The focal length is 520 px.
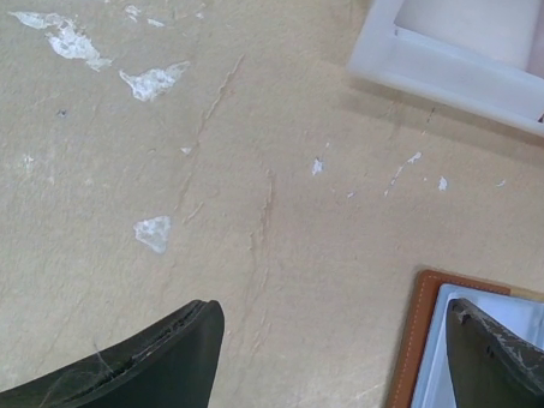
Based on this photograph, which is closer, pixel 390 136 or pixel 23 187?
pixel 23 187

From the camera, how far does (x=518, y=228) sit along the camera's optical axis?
28.0 cm

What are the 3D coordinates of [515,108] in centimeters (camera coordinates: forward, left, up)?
(24.2, -12.1, 4.8)

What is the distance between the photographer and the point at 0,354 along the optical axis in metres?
0.246

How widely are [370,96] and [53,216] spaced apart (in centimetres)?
16.2

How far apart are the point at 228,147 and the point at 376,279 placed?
0.334ft

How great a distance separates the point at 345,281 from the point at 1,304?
0.515 feet

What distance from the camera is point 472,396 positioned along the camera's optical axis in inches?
4.28

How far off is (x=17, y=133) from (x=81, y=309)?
82 mm

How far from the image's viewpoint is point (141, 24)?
25.3 cm

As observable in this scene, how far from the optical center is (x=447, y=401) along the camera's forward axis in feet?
0.871

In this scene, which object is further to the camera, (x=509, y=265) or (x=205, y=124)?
(x=509, y=265)

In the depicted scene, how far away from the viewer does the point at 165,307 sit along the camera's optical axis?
0.255 metres

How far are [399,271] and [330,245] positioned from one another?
0.134 ft

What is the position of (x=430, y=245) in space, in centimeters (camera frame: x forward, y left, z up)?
(27.3, -8.7, -2.3)

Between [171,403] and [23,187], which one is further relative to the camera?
[23,187]

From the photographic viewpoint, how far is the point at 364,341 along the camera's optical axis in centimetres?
26.8

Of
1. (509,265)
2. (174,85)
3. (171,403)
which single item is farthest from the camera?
(509,265)

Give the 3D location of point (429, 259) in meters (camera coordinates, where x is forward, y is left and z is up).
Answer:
(0.273, -0.087, -0.031)

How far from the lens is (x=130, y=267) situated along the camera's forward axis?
9.95 inches

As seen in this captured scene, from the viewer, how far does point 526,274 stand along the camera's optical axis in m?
0.281

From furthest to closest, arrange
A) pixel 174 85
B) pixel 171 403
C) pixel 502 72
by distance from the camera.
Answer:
pixel 174 85
pixel 502 72
pixel 171 403

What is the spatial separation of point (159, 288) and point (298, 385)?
8.5cm
